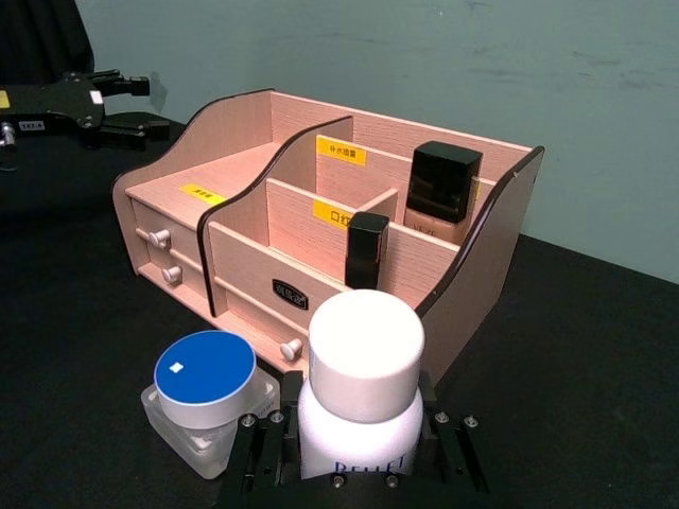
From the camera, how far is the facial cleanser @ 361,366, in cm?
11.2 cm

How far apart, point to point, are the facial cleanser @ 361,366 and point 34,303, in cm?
34.9 cm

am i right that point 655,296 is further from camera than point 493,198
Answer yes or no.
yes

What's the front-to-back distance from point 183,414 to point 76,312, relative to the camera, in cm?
12.9 cm

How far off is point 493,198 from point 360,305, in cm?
14.4 cm

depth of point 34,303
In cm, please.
34.5 cm

